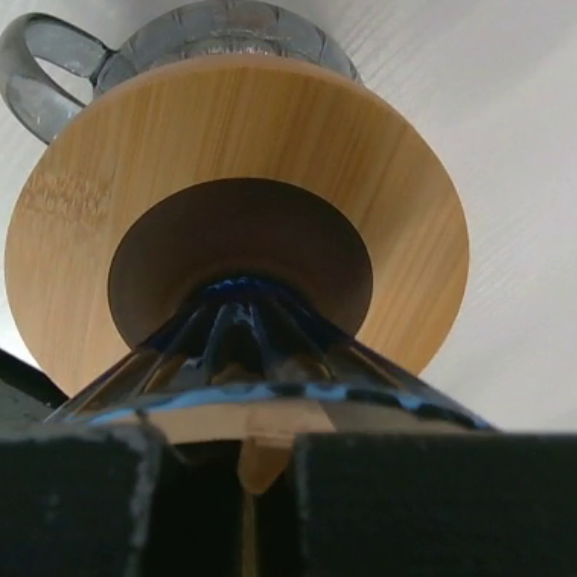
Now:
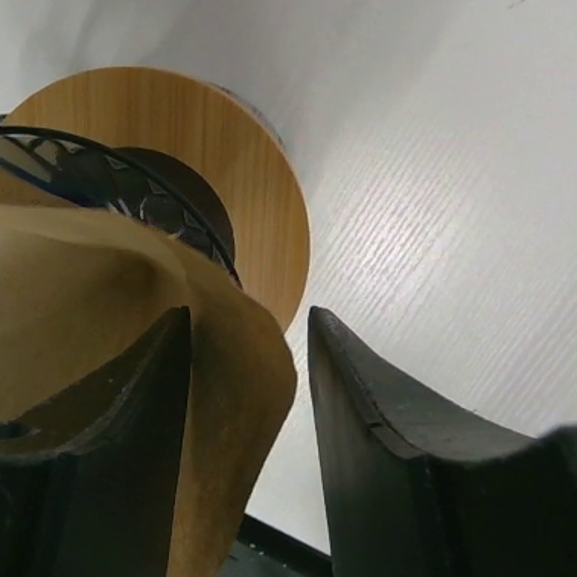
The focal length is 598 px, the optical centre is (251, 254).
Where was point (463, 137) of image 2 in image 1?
[553, 143]
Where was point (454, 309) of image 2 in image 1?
[475, 308]
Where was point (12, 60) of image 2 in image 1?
out of view
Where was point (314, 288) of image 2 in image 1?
hidden
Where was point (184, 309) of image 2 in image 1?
moved
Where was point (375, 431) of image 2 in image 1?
on the gripper
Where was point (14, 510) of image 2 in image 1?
on the gripper
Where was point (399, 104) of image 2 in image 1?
[503, 93]
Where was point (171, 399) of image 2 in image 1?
on the gripper
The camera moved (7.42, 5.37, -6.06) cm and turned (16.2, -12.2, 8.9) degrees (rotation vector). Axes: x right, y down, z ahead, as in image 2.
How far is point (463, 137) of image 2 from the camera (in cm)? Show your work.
Same point in image 1: (553, 143)
Lens distortion: small
Without the rotation = (553, 143) rotated by (-16.2, 12.2, -8.9) degrees = (713, 249)
Parallax in x = 713 - 463 = 250 px
Pixels from centre = 713 - 251 = 462 px
Depth = (focal length * move right - pixels from centre * move ahead) / parallax = (598 * 7.42 - 462 * (-6.06)) / 250 = (4437.16 - (-2799.72)) / 250 = 7236.88 / 250 = 28.9 cm
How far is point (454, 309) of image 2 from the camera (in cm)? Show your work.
Same point in image 1: (475, 308)
Lens distortion: small
Without the rotation = (475, 308) rotated by (-16.2, 12.2, -8.9) degrees = (679, 451)
Parallax in x = 679 - 454 = 225 px
Pixels from centre = 679 - 251 = 428 px
Depth = (focal length * move right - pixels from centre * move ahead) / parallax = (598 * 7.42 - 428 * (-6.06)) / 225 = (4437.16 - (-2593.68)) / 225 = 7030.84 / 225 = 31.2 cm
